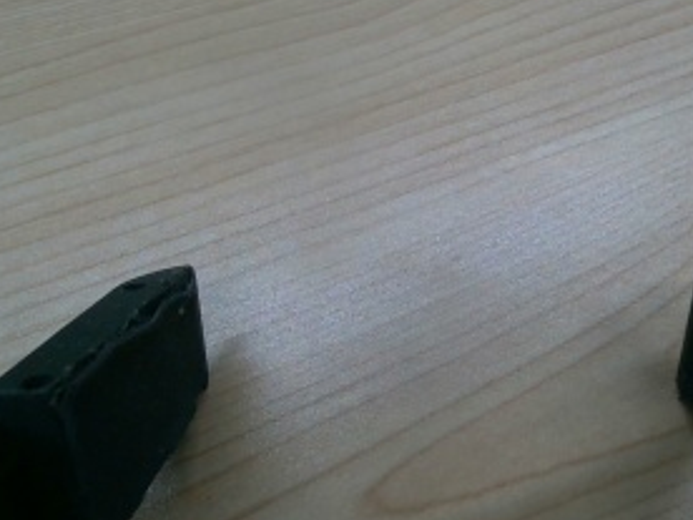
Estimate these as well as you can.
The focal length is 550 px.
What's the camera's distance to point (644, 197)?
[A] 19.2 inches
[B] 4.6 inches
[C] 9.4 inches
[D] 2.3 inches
B
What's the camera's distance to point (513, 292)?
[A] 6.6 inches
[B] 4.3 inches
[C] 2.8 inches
B
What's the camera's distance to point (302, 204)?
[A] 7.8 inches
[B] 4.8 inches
B
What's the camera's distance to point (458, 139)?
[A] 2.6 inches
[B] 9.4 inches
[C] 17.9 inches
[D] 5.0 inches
D
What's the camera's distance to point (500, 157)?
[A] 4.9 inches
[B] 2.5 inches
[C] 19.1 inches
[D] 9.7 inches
A
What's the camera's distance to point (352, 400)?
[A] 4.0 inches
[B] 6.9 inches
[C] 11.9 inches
A
